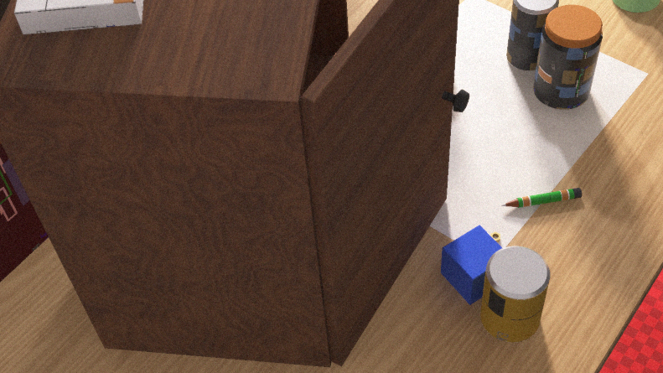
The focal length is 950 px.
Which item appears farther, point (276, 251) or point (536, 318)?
point (536, 318)

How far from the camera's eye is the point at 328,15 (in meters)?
1.107

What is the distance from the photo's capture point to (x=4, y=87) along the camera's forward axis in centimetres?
82.5

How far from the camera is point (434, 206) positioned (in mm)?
1271

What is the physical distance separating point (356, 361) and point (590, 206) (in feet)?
1.292

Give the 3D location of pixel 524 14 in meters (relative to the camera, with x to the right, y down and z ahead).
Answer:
(0.279, -0.249, 1.374)

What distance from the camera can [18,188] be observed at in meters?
1.434

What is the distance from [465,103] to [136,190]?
0.406 m

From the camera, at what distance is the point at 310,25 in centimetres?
85.2

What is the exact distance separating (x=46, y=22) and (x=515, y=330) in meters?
0.648

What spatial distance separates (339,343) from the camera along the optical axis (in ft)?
3.672

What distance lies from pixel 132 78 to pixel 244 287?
1.018 ft

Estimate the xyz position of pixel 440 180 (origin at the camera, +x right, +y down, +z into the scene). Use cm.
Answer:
(14.3, -0.8, 124.8)

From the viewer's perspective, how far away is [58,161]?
90.0 centimetres

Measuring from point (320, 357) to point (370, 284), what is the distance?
0.108 metres

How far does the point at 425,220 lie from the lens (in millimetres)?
1256

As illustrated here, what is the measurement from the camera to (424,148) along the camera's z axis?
1.128 metres

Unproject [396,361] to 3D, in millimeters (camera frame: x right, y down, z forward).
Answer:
(79, 215, 1167)

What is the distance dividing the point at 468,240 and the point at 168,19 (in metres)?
0.512
